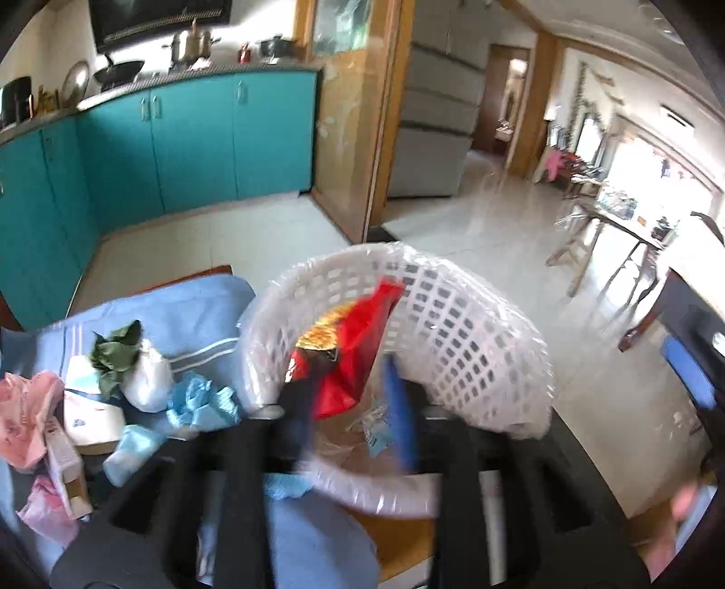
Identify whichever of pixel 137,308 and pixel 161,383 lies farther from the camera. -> Pixel 137,308
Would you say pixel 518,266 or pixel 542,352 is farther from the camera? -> Pixel 518,266
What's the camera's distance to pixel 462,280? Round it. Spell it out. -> Thirty-one centimetres
